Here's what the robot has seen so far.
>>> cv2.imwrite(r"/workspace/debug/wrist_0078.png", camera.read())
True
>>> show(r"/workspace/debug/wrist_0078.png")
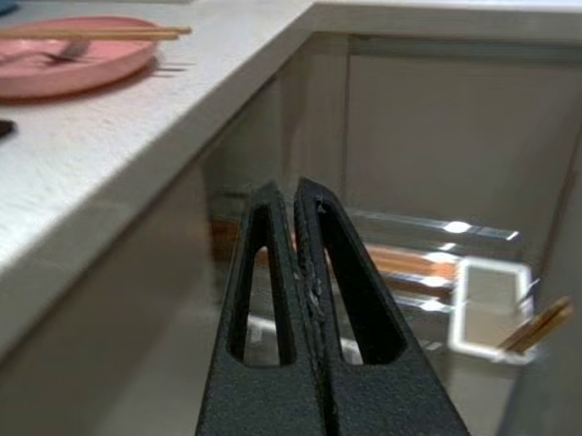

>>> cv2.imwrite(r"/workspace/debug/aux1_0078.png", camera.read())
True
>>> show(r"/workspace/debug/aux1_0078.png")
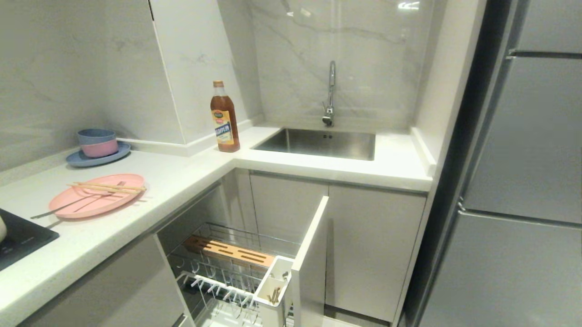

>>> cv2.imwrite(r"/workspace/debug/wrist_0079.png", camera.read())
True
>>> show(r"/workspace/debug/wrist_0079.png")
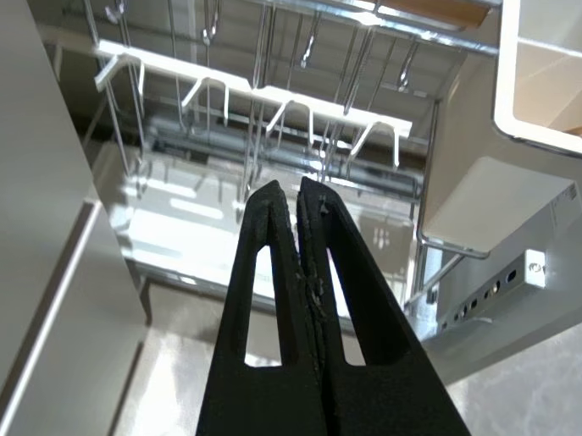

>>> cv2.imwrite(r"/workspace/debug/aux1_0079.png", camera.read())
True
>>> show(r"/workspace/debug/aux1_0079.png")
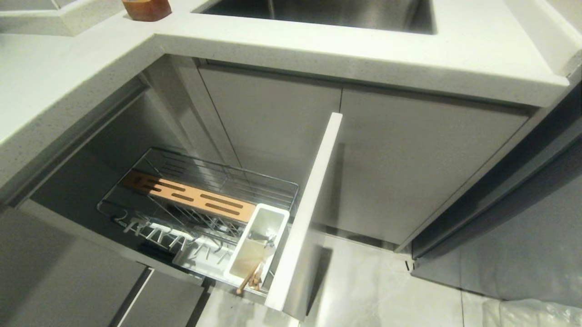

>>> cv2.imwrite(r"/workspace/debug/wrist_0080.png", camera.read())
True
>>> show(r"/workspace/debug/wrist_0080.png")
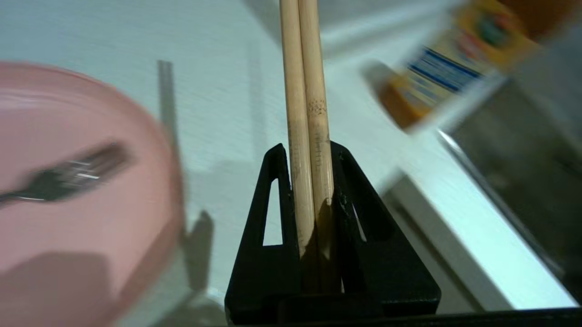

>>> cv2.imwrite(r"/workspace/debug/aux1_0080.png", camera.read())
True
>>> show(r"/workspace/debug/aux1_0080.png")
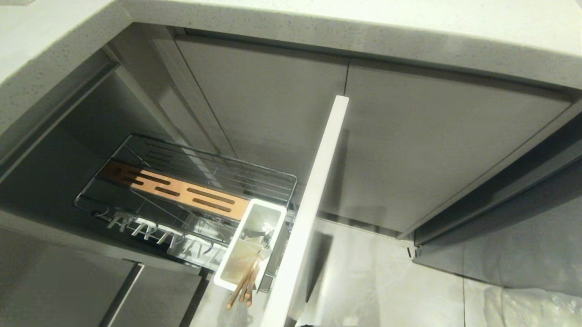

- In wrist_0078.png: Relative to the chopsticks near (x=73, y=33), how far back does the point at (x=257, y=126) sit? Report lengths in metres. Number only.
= 0.311
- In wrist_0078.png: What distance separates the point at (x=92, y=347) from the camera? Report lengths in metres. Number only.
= 0.367
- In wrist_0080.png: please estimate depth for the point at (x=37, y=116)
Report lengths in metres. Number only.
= 0.218
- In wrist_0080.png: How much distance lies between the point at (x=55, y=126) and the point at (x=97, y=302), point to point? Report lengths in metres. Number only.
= 0.132
